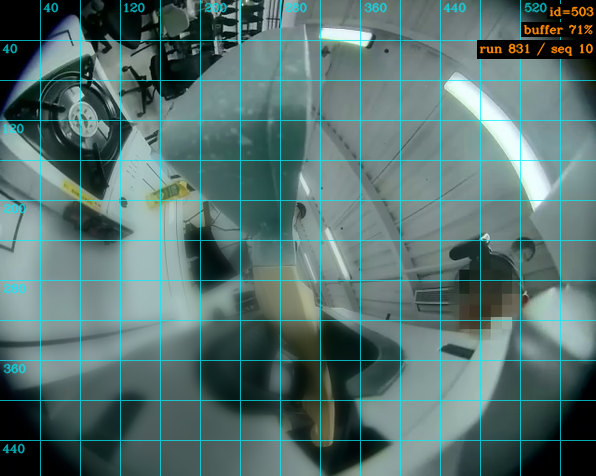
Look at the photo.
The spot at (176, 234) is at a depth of 48 centimetres.
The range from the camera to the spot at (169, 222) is 45 centimetres.
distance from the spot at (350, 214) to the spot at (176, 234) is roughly 280 centimetres
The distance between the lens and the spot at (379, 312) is 259 centimetres.
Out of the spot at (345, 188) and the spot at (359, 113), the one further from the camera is the spot at (345, 188).
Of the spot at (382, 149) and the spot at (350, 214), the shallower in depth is the spot at (382, 149).
